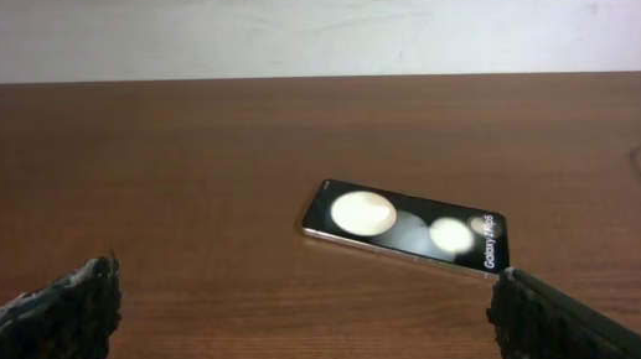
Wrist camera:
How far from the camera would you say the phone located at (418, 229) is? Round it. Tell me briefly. The range from the camera to the phone located at (418, 229) is 0.33 m.
